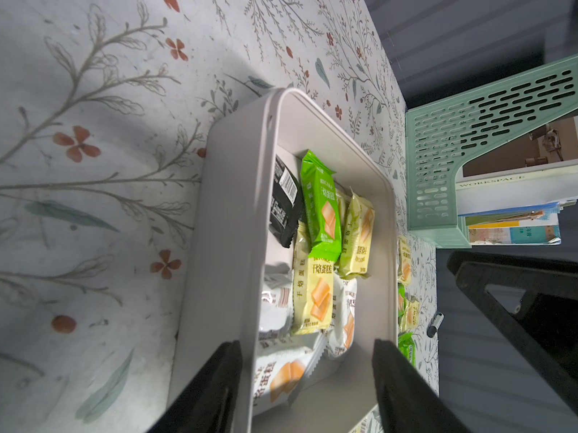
**Question:** What is the projected distance from the fingertips to the white packet at (341, 331) along the approach direction?
(a) 4.3 cm
(b) 9.1 cm
**Answer:** (b) 9.1 cm

**Question:** How far forward along the tool axis does the black packet at (288, 196) sit relative to the gripper's fingertips?
(a) 1.9 cm
(b) 3.4 cm
(c) 6.2 cm
(d) 11.5 cm
**Answer:** (d) 11.5 cm

**Question:** how far till the fingertips are even with the white storage box at (223, 323)
(a) 15.1 cm
(b) 1.4 cm
(c) 6.9 cm
(d) 3.1 cm
**Answer:** (b) 1.4 cm

**Question:** Left of the end effector or right of it, where's the white storage box at (223, 323)?
(a) left
(b) right
**Answer:** (a) left

